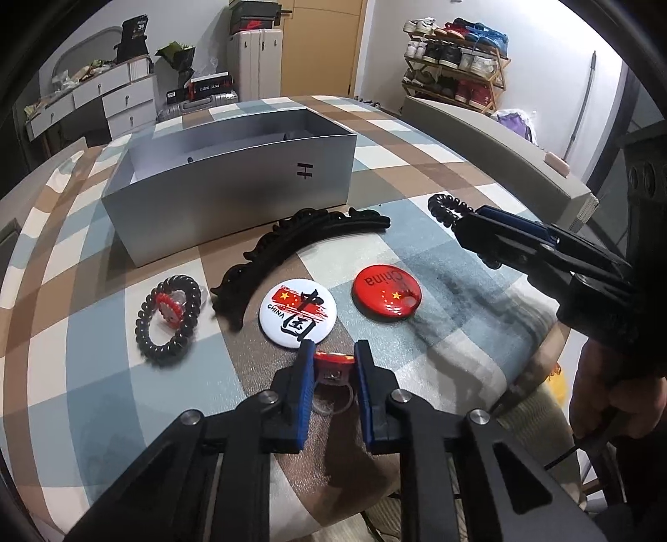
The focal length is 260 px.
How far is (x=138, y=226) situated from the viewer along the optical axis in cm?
12.9

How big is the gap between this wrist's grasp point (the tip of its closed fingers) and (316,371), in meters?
0.02

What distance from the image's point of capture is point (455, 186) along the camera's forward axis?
0.888 ft

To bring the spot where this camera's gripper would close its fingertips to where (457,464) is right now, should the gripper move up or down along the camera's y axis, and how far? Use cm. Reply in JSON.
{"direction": "down", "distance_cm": 1.9}

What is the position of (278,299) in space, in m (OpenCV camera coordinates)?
(-0.031, 0.008, 0.140)

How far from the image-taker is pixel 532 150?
388 millimetres

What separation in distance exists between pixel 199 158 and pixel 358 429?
0.25 meters

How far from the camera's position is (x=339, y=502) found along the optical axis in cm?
8.3

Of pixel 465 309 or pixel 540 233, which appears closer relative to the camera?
pixel 540 233

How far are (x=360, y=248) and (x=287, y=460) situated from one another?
14.2 cm

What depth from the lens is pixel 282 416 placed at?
0.237ft

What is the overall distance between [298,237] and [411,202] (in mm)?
131

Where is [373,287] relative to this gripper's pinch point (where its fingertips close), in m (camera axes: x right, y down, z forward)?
(0.023, -0.033, 0.021)

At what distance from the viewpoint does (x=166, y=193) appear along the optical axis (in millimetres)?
126

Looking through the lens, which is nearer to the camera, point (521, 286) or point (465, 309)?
point (465, 309)

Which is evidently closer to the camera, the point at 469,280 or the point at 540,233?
the point at 540,233

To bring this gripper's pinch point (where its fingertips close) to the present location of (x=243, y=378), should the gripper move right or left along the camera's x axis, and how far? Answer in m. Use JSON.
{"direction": "left", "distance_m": 0.045}

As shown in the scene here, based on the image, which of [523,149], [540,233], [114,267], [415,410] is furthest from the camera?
[523,149]

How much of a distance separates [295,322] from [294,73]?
7.751ft

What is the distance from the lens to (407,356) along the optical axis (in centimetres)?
13.3

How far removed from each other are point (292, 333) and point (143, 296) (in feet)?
0.35

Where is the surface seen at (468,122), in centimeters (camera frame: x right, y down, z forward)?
(25.7, -31.1, 36.9)

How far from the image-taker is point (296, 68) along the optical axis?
1.58 meters

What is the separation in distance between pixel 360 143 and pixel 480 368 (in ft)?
1.03

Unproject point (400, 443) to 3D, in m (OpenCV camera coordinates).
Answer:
(0.020, 0.047, 0.064)

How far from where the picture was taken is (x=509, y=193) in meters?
0.29

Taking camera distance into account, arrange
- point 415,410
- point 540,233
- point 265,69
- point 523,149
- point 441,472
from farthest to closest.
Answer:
point 265,69, point 523,149, point 540,233, point 415,410, point 441,472
